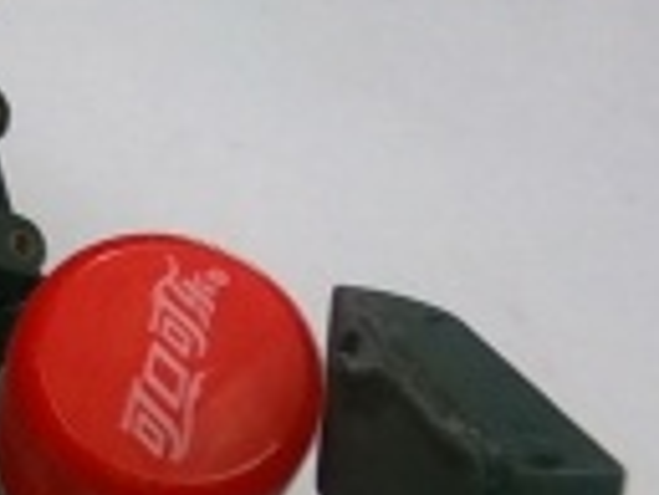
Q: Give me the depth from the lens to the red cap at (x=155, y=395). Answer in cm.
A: 11.0
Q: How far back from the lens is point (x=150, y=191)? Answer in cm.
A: 35.7
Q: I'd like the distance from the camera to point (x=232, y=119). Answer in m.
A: 0.386
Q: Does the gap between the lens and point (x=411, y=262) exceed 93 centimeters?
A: no
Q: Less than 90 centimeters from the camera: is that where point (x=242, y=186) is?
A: yes
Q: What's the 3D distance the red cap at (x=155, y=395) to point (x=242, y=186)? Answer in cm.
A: 26.3
